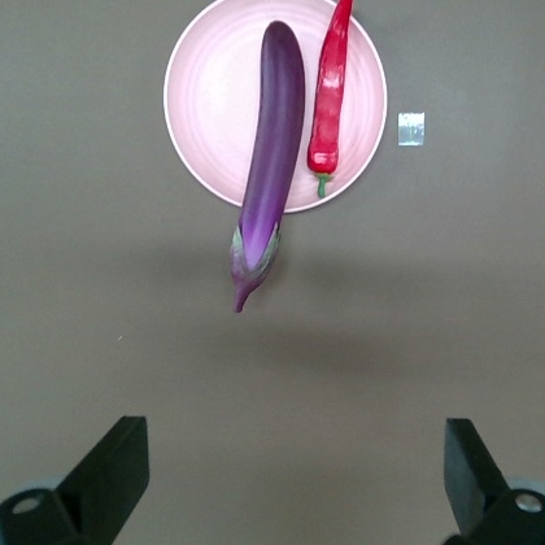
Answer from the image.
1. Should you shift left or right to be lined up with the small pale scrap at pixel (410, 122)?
Right
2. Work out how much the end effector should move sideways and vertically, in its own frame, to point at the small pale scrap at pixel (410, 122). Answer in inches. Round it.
Right 3 in and up 6 in
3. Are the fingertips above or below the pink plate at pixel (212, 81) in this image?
Below
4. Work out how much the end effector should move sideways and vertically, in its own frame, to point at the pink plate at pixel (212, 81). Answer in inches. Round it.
Left 4 in and up 7 in
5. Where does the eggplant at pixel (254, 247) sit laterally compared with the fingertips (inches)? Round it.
Left 2 in
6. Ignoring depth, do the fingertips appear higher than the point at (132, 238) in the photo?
No
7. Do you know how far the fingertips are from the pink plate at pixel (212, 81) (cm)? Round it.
38 cm
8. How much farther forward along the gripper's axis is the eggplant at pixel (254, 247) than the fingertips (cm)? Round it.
26 cm
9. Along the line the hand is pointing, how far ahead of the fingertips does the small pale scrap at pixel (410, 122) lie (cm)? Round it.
32 cm
